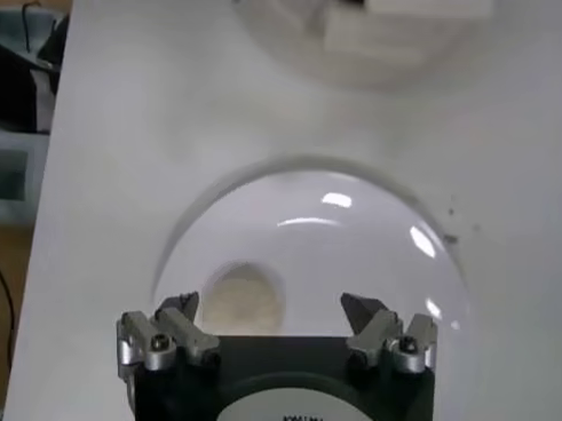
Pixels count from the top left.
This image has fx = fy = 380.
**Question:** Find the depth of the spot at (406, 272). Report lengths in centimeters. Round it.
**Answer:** About 40 centimeters.

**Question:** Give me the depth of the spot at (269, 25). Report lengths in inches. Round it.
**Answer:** About 17 inches.

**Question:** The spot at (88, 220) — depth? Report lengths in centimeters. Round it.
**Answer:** About 38 centimeters.

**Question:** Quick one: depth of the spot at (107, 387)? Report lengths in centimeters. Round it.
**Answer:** About 36 centimeters.

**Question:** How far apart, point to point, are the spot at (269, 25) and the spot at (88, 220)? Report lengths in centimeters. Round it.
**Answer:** About 30 centimeters.

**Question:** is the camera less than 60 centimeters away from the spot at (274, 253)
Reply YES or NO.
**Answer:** YES.

